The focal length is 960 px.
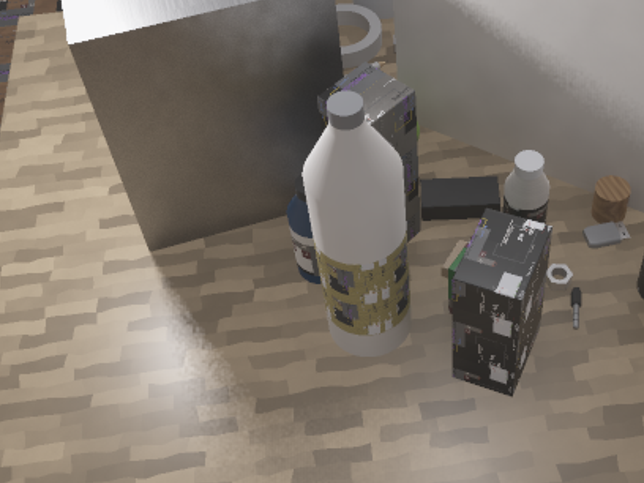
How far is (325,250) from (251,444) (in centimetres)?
21.4

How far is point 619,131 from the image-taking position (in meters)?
1.01

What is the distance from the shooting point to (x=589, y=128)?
103.5 cm

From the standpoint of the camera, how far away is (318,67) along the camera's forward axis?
97.8 cm

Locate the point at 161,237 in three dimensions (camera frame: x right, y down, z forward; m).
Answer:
(-0.180, -0.004, 1.101)

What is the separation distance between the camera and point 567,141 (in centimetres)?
106.8

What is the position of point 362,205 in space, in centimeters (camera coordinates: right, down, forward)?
(3.4, -3.0, 81.3)

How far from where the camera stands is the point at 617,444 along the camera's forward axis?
899mm

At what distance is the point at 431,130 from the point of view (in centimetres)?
119.4

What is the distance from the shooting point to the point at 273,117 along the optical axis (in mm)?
1012

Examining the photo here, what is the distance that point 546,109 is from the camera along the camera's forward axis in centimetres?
105.3

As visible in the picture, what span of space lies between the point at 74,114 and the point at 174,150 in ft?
1.05

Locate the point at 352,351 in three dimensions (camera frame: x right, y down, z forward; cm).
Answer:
(3.2, 11.3, 99.1)

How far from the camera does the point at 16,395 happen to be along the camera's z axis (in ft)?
3.31

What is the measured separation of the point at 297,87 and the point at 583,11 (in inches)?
11.60
